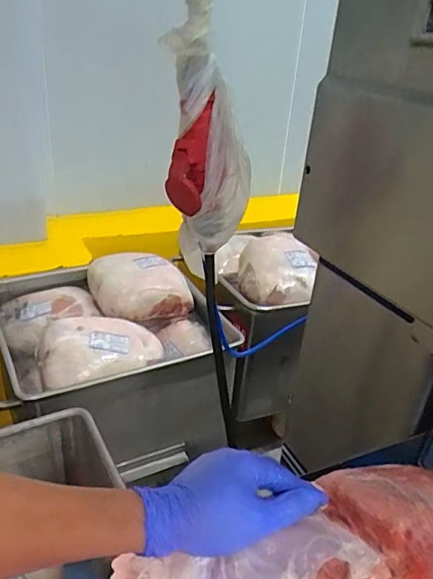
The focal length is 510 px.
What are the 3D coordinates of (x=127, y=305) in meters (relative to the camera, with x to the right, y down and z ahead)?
(-0.280, 0.052, 1.572)

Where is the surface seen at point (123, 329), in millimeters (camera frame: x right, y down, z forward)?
(-265, 113, 1426)

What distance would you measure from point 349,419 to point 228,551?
2.521ft

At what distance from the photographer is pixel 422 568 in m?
0.416

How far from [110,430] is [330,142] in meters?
1.015

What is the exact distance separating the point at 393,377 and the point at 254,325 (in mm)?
621

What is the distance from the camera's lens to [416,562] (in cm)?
41.9

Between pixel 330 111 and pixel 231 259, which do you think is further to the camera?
pixel 231 259

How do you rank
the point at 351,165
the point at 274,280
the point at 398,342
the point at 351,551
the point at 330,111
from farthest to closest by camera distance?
the point at 274,280 → the point at 398,342 → the point at 351,165 → the point at 330,111 → the point at 351,551

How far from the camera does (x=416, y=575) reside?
0.416m

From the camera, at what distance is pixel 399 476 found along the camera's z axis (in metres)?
0.482

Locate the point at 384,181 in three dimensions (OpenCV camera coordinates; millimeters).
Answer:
(247, -159, 765)

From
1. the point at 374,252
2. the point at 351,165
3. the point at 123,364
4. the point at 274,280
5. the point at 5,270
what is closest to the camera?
the point at 351,165

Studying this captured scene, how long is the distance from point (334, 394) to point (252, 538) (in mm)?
717

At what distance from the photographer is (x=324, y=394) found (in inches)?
42.73

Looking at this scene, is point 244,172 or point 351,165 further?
point 351,165

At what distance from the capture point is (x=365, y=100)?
2.142 ft

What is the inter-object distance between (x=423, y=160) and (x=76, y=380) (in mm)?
930

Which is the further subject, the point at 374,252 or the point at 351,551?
the point at 374,252

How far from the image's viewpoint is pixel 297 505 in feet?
1.386

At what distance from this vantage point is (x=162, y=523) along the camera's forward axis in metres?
0.373

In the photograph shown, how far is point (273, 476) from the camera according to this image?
43.5 centimetres

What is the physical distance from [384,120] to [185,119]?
270mm
